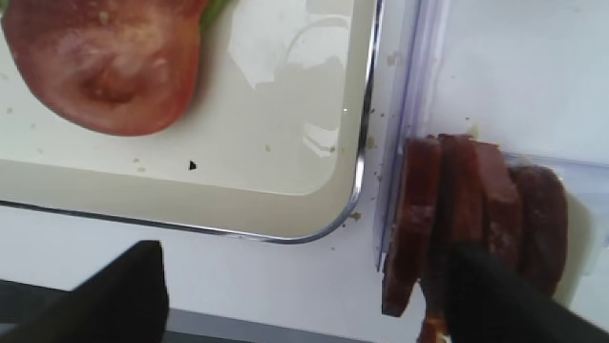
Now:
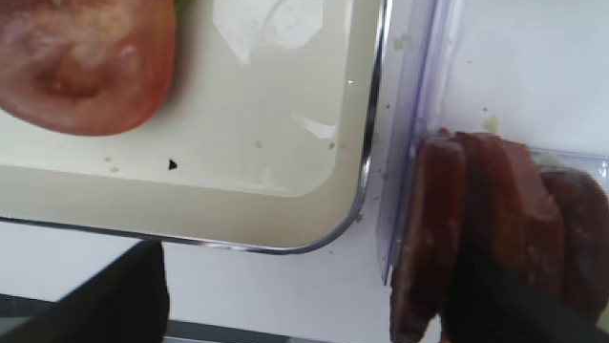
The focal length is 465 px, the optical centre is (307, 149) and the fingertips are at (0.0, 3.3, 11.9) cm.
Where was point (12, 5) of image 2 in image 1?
[67, 22]
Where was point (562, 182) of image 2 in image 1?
[525, 174]
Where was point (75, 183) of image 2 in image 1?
[107, 181]
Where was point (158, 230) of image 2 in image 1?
[178, 221]
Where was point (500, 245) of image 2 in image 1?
[467, 221]
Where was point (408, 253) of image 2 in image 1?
[394, 229]
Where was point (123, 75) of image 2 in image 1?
[155, 83]
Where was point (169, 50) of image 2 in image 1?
[193, 63]
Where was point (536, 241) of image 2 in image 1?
[498, 219]
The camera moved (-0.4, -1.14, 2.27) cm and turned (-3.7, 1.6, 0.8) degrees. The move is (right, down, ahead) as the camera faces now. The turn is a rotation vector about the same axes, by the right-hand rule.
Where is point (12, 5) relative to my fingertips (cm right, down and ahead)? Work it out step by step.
Same point in image 1: (67, 22)
Lens distortion: small
Corrected for the turn = (67, 22) rotated by (3.7, -1.6, -0.8) degrees = (43, -10)
Shift in x = 43 - 12 = 31 px
Pixels from centre = 43 - 307 = -264 px
Depth = (focal length · move right - pixels from centre · move ahead) / shift = (465 · (-0.4) - (-264) · 2.27) / 31 = (-186 - (-599.28)) / 31 = 413.28 / 31 = 13.3 cm
Right of the camera = (x - centre x) · depth / focal length = (12 - 307) · 13.3 / 465 = -8.4 cm
Down from the camera = (y - centre y) · depth / focal length = (5 - 149) · 13.3 / 465 = -4.1 cm
Offset = (right, down, depth) - fingertips = (-8.4, -4.1, 13.3) - (0.0, 3.3, 11.9) = (-8.4, -7.4, 1.4) cm
If I closed now, would that point be between the fingertips? no
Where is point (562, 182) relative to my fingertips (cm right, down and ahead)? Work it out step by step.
Same point in image 1: (525, 174)
Lens distortion: small
Corrected for the turn = (525, 174) rotated by (3.7, -1.6, -0.8) degrees = (509, 141)
Shift in x = 509 - 562 = -53 px
Pixels from centre = 509 - 307 = 202 px
Depth = (focal length · move right - pixels from centre · move ahead) / shift = (465 · (-0.4) - 202 · 2.27) / (-53) = (-186 - 458.54) / (-53) = -644.54 / (-53) = 12.2 cm
Right of the camera = (x - centre x) · depth / focal length = (562 - 307) · 12.2 / 465 = 6.7 cm
Down from the camera = (y - centre y) · depth / focal length = (182 - 149) · 12.2 / 465 = 0.9 cm
Offset = (right, down, depth) - fingertips = (6.7, 0.9, 12.2) - (0.0, 3.3, 11.9) = (6.7, -2.4, 0.3) cm
If I closed now, would that point be between the fingertips? no
